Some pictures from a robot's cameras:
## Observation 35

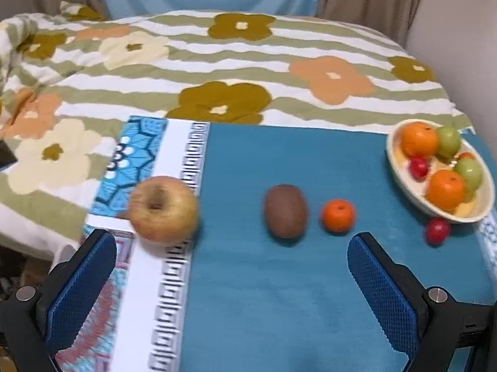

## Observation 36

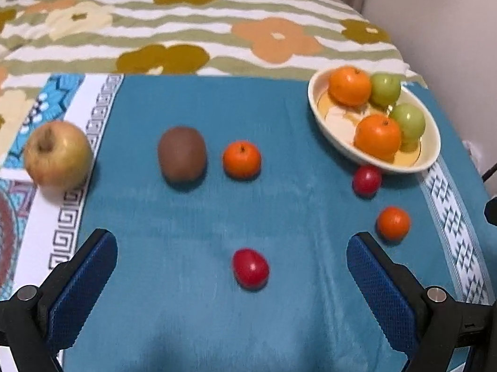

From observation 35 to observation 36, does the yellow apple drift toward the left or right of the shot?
left
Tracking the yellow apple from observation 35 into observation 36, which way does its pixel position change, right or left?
left
